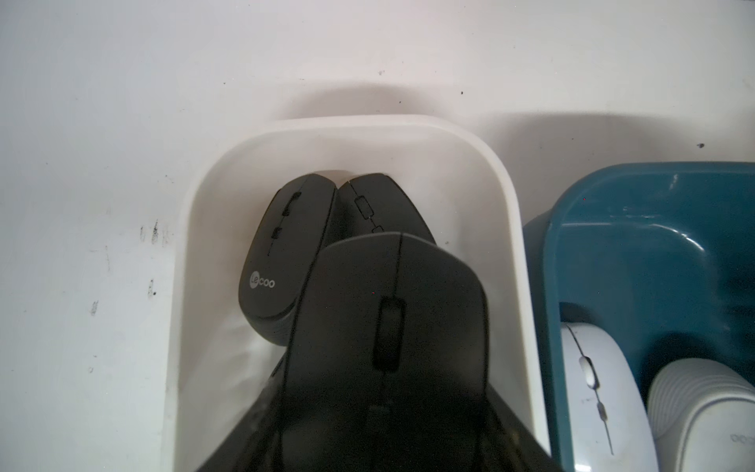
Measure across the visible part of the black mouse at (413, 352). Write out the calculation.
Physical size ≈ 5.4 cm
Edge pixels: (287, 352), (487, 352)
Size in pixels = 487 - 287 = 200 px
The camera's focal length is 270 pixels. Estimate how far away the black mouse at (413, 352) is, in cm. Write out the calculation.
Distance from the camera = focal length * physical size / size in pixels = 270 * 5.4 / 200 = 7.3 cm
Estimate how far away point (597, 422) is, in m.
0.145
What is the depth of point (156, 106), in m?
0.211
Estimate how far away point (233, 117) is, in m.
0.209
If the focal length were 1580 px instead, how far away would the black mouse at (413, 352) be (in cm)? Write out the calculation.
Distance from the camera = focal length * physical size / size in pixels = 1580 * 5.4 / 200 = 42.7 cm
